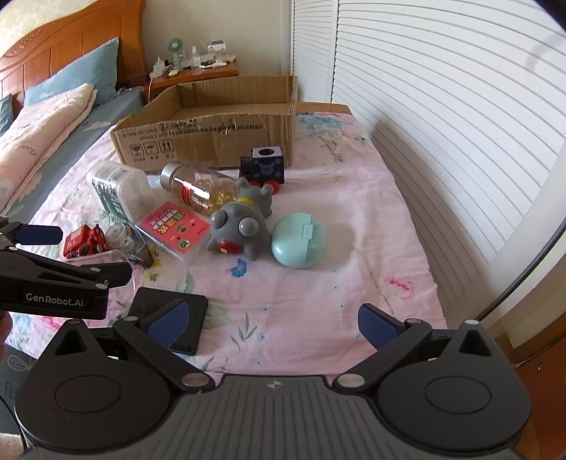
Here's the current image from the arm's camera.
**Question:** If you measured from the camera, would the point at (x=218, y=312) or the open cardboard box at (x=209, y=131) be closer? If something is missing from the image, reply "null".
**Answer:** point at (x=218, y=312)

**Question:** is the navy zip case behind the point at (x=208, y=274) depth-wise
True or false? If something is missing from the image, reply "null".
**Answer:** null

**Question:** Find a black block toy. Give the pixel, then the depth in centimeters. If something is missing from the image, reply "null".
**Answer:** (x=264, y=166), 27.5 cm

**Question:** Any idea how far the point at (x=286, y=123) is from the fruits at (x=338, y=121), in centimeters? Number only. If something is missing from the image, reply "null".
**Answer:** null

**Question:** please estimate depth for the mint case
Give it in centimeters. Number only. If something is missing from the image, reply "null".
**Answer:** 22.4

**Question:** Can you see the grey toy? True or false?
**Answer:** true

